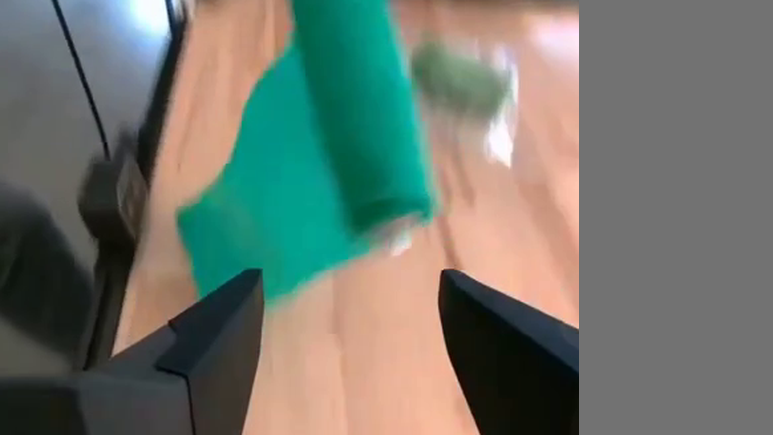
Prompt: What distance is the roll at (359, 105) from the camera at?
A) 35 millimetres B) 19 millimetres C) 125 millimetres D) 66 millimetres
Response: C) 125 millimetres

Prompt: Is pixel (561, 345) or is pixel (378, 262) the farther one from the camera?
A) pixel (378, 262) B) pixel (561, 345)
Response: A) pixel (378, 262)

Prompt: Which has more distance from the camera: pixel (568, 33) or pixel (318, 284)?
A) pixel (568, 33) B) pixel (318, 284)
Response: A) pixel (568, 33)

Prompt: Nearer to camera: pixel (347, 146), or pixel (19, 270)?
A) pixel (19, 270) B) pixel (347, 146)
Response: B) pixel (347, 146)

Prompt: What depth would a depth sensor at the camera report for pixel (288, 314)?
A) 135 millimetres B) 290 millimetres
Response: B) 290 millimetres

